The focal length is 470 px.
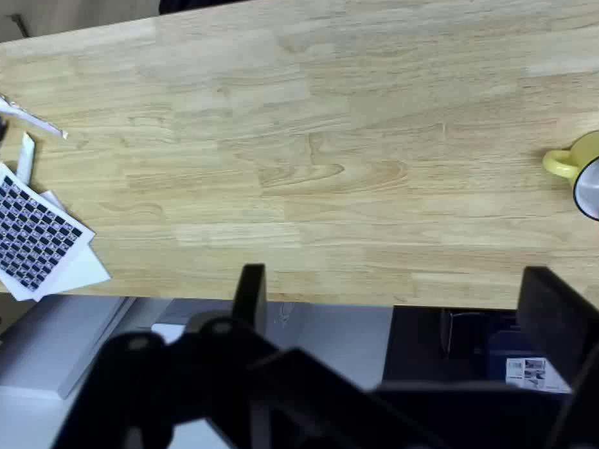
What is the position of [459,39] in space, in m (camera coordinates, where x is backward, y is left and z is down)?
(-0.593, -0.202, -0.234)

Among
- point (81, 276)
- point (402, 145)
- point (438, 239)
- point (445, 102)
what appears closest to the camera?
point (445, 102)

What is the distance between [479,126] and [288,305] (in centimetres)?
94.6

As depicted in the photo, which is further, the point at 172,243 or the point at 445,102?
the point at 172,243

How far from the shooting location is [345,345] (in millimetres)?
1515

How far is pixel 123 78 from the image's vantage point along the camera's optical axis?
0.750 meters

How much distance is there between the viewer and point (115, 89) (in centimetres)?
76.5

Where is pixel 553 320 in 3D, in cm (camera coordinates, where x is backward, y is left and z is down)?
(-13.7, -7.4, 2.8)

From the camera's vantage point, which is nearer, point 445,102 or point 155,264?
point 445,102

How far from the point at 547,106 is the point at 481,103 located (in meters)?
0.081

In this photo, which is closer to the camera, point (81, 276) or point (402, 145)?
point (402, 145)

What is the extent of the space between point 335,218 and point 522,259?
297 mm

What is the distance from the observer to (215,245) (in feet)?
2.874

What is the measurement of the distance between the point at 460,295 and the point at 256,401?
2.464 feet

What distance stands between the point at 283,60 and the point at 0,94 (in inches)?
20.64

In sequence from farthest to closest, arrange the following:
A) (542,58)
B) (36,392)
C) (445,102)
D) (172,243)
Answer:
(36,392), (172,243), (445,102), (542,58)

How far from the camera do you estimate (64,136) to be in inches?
33.12

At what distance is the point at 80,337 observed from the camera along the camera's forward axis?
1744 mm

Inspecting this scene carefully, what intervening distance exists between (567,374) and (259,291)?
3.52 inches

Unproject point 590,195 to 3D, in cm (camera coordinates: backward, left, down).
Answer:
(-58.8, -36.6, -3.6)

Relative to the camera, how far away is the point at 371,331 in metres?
1.555

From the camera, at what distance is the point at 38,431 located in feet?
4.938

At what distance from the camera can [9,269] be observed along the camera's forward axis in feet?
3.500
